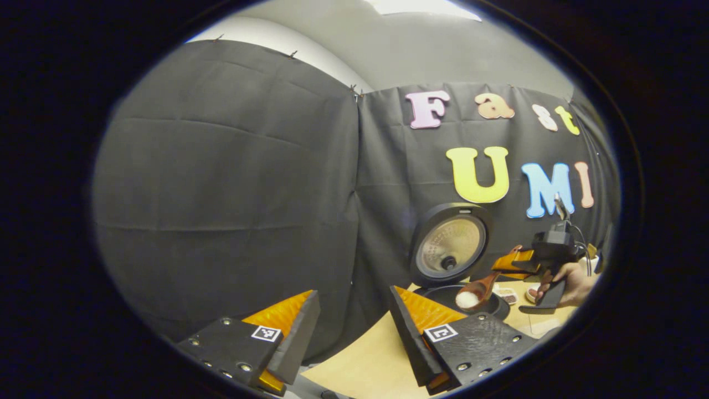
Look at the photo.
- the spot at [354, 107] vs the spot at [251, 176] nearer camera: The spot at [251, 176].
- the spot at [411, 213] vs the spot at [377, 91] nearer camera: The spot at [411, 213].
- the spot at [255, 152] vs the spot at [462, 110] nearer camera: The spot at [255, 152].
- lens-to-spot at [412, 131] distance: 98.5cm.
